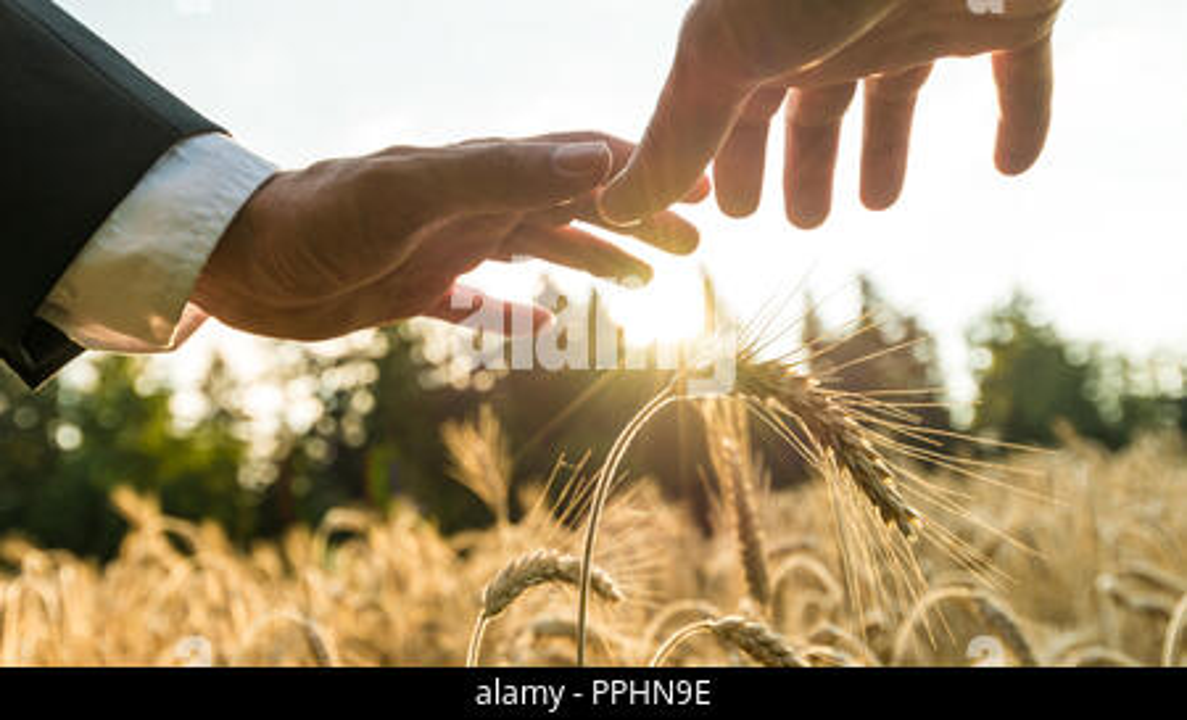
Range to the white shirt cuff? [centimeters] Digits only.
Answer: 45.5
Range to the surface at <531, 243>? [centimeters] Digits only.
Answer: 53.3
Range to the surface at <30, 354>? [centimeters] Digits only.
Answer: 46.4
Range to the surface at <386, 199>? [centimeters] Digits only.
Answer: 42.5
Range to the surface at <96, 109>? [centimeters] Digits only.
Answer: 44.3
